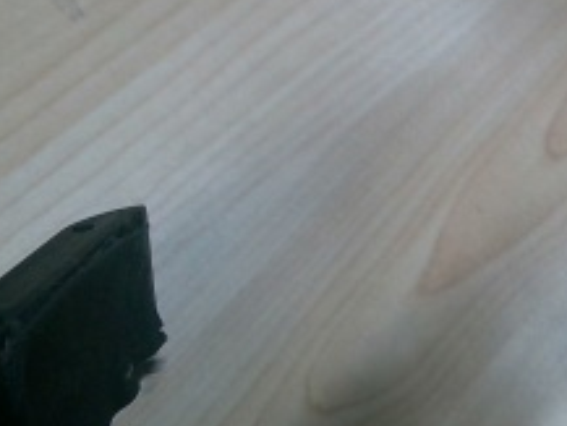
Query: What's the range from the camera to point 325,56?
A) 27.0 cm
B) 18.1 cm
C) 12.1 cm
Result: B
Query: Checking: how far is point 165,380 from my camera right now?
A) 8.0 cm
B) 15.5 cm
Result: B
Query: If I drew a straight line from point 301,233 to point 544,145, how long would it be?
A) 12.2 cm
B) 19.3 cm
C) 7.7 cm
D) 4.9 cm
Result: C
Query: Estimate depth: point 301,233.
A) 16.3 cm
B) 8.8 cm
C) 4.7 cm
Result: A
